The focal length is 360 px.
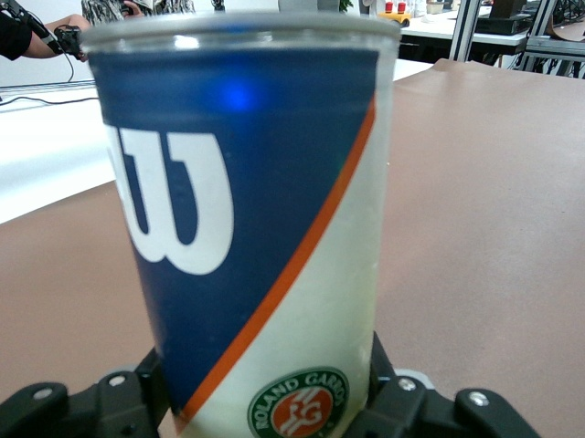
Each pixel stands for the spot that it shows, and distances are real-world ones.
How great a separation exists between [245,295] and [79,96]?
93.5 cm

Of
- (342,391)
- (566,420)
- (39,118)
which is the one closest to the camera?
(342,391)

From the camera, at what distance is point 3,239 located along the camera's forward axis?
366mm

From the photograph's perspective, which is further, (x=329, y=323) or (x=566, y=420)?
(x=566, y=420)

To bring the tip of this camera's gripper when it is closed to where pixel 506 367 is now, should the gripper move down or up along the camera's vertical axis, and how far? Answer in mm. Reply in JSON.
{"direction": "down", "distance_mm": 35}

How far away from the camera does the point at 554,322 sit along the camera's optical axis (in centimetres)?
26.6

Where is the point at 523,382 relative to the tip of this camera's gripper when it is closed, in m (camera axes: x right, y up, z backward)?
(0.158, -0.042, -0.063)

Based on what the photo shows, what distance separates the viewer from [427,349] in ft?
0.821

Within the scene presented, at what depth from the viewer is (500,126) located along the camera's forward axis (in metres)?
0.601

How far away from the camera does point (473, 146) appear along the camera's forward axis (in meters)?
0.535

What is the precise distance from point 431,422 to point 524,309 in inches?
8.89

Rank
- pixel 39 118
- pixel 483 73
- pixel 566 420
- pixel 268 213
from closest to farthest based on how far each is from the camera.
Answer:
pixel 268 213 → pixel 566 420 → pixel 39 118 → pixel 483 73

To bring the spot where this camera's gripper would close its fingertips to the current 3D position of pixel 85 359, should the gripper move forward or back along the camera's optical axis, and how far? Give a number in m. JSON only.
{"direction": "forward", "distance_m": 0.084}

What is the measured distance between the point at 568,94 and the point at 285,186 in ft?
3.055

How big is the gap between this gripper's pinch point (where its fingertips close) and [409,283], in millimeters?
176

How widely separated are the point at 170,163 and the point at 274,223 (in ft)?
0.079

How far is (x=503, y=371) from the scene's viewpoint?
0.234 metres

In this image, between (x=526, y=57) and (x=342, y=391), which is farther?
(x=526, y=57)

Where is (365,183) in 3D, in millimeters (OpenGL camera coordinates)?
(16, 9, -79)

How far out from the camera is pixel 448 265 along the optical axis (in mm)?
320

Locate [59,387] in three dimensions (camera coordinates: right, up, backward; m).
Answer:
(-0.071, -0.050, -0.106)

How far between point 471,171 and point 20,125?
2.569 ft

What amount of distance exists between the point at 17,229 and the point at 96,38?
41.1cm

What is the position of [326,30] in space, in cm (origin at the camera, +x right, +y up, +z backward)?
(0.6, 3.5, -6.3)

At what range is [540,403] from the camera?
8.53 inches

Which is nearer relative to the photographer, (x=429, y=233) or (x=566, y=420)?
(x=566, y=420)

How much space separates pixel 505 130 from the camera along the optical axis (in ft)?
1.918
